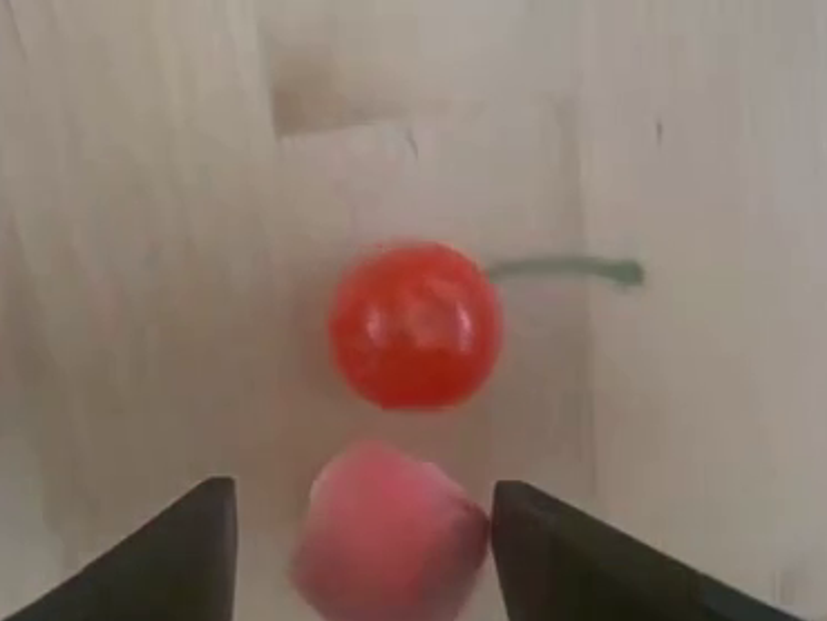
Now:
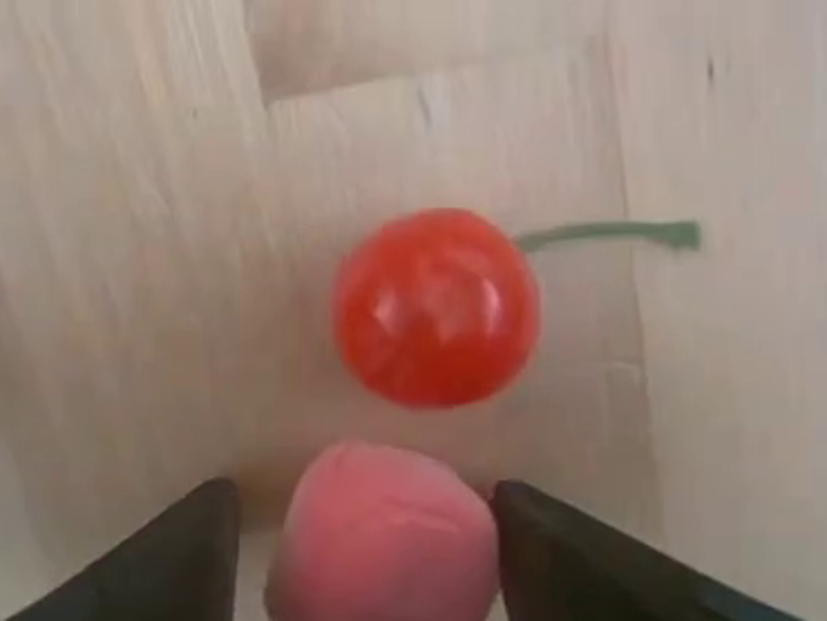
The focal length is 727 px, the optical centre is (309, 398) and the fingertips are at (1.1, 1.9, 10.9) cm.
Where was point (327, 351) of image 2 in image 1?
[321, 358]
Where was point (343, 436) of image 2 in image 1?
[336, 432]
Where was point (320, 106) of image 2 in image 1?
[324, 143]
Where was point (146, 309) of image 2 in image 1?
[159, 312]
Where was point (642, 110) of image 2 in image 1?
[600, 162]
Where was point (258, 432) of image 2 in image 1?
[256, 424]
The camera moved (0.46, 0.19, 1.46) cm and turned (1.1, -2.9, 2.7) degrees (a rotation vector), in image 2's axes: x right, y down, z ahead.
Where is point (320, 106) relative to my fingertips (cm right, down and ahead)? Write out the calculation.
In image 1: (324, 143)
Lens distortion: small
With the camera's turn undone = (324, 143) rotated by (-1.1, 2.9, -2.7) degrees = (349, 157)
Parallax in y = 157 − 106 = 51 px
Pixels from centre = 157 − 398 = -241 px
Depth = (focal length × move down − pixels from centre × move ahead) ÷ parallax = (727 × 0.19 − (-241) × 1.46) ÷ 51 = (138.13 − (-351.86)) ÷ 51 = 489.99 ÷ 51 = 9.6 cm
Right of the camera = (x − centre x) × depth ÷ focal length = (320 − 309) × 9.6 ÷ 727 = 0.1 cm
Down from the camera = (y − centre y) × depth ÷ focal length = (106 − 398) × 9.6 ÷ 727 = -3.9 cm
From the fingertips = (right, down, depth) − fingertips = (0.1, -3.9, 9.6) − (1.1, 1.9, 10.9) = (-1.0, -5.8, -1.3) cm
Between the fingers? no
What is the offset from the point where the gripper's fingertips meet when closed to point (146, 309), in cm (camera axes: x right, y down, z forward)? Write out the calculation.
In image 1: (159, 312)
Lens distortion: small
With the camera's turn undone = (159, 312) rotated by (-1.1, 2.9, -2.7) degrees = (194, 333)
Parallax in x = 194 − 146 = 48 px
Pixels from centre = 194 − 309 = -115 px
Depth = (focal length × move right − pixels from centre × move ahead) ÷ parallax = (727 × 0.46 − (-115) × 1.46) ÷ 48 = (334.42 − (-167.9)) ÷ 48 = 502.32 ÷ 48 = 10.5 cm
Right of the camera = (x − centre x) × depth ÷ focal length = (146 − 309) × 10.5 ÷ 727 = -2.4 cm
Down from the camera = (y − centre y) × depth ÷ focal length = (309 − 398) × 10.5 ÷ 727 = -1.3 cm
From the fingertips = (right, down, depth) − fingertips = (-2.4, -1.3, 10.5) − (1.1, 1.9, 10.9) = (-3.5, -3.2, -0.4) cm
Between the fingers? no
